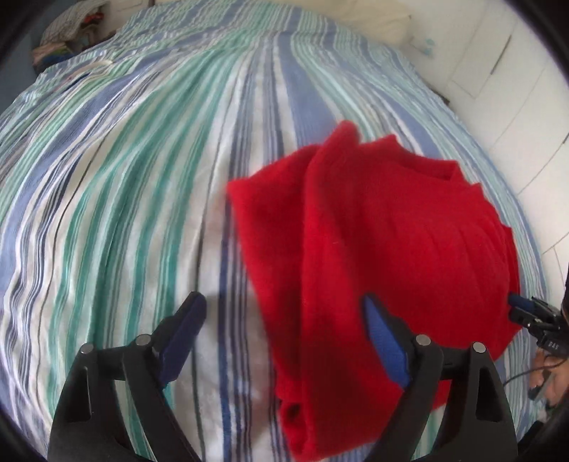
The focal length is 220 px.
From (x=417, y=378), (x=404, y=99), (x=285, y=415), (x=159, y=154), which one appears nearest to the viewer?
(x=417, y=378)

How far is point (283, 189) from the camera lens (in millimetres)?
135

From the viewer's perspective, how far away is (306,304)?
0.104m

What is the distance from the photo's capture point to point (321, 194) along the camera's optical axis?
0.129 metres

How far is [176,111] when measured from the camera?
0.190 m

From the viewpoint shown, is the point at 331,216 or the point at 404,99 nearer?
the point at 331,216

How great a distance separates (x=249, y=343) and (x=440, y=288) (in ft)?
0.438

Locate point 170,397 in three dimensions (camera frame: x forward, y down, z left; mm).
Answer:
(78, 82, 56)

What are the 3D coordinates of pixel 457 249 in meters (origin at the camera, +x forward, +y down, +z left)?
(0.145, 0.012, -0.152)

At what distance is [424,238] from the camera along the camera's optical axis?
144mm

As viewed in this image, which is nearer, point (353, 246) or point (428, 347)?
point (428, 347)

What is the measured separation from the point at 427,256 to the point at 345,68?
2.050 ft

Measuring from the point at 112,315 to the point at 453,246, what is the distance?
25.0 cm

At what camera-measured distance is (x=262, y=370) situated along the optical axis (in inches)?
3.92

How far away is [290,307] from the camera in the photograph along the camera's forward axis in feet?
0.348

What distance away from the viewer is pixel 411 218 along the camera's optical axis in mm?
153

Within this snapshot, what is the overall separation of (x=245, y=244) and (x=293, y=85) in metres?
0.281

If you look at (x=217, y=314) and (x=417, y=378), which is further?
(x=217, y=314)

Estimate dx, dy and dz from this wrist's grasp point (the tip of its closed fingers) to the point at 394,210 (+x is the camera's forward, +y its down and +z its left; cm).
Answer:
(2.3, -5.4, -8.8)

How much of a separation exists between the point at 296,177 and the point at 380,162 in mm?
94

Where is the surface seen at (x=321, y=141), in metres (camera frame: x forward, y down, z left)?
(0.201, -0.093, -0.040)

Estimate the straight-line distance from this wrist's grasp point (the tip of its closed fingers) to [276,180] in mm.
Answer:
70

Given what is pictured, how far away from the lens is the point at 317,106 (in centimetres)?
24.6

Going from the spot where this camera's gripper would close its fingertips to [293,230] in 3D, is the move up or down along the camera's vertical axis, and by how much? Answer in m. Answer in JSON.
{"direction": "up", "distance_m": 0.038}

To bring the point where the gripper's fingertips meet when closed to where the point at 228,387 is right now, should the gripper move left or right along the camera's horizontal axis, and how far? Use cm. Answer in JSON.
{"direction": "left", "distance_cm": 2.7}

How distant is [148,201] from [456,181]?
13.22 inches

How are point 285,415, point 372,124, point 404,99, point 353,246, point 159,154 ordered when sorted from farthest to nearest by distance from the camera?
point 404,99 → point 372,124 → point 159,154 → point 353,246 → point 285,415
